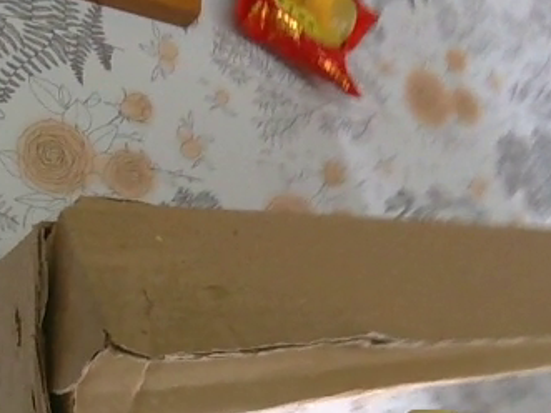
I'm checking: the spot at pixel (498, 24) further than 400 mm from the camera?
yep
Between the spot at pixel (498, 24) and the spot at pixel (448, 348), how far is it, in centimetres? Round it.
45 cm
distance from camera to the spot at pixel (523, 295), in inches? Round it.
9 in
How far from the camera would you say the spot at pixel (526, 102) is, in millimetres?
574 mm
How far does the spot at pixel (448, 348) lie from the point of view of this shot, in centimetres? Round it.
20 cm
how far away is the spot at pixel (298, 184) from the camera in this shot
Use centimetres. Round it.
41 cm
